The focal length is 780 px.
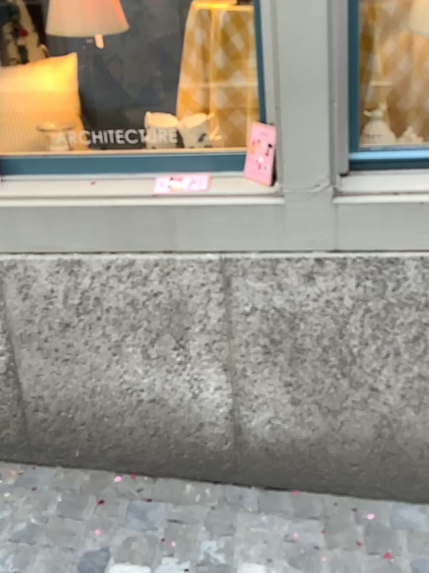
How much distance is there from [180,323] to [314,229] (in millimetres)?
459

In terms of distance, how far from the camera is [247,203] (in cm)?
199

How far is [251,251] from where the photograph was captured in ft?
6.68

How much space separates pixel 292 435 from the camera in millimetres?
2237

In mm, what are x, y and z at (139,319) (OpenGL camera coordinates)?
(-206, -89, -2167)

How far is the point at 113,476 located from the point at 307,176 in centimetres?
107

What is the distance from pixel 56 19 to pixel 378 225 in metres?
0.99

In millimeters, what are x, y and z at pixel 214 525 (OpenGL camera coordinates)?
(0, -650, -2172)

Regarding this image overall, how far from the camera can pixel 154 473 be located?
92.6 inches

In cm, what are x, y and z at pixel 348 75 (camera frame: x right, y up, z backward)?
(32, 51, -186)

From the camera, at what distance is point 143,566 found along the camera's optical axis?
2.04 m

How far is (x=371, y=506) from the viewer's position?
2231mm

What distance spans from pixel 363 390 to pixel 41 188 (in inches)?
40.7

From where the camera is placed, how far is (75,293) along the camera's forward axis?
217 cm

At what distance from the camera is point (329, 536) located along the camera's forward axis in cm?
213

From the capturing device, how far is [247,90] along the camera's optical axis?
2175 mm
